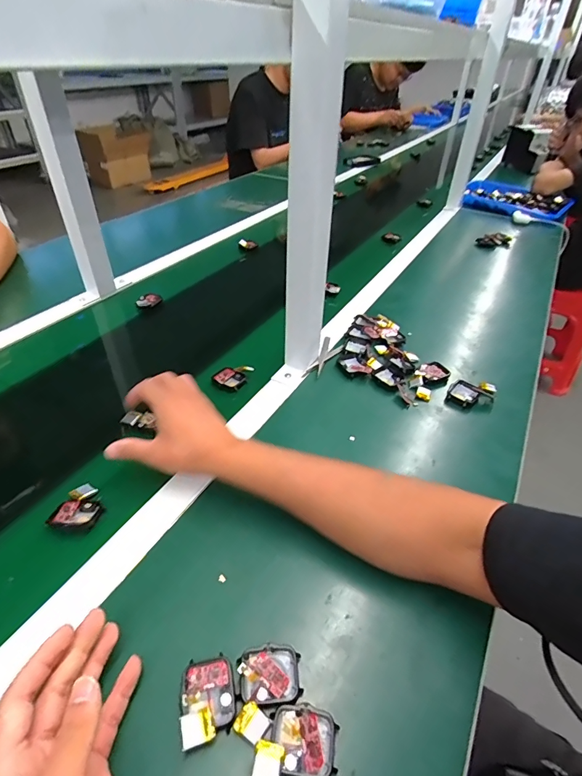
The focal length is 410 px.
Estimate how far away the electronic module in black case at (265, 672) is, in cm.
30.9
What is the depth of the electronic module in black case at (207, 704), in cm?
29.8
